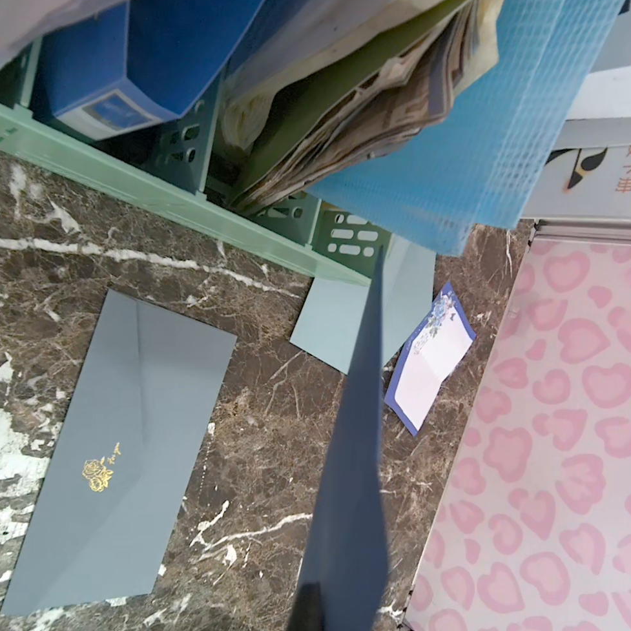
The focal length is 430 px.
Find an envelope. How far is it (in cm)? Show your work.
Pixel: (156, 358)
Opposite edges: (74, 603), (173, 313)
Size in the image = √((173 - 74)² + (603 - 313)²) = 306 px
True size ≈ 21.9 cm
Distance = focal length · true size / size in the image = 430 · 21.9 / 306 = 30.8 cm
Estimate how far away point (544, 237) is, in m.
0.785
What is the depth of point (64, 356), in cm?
28.6
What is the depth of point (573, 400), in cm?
70.6
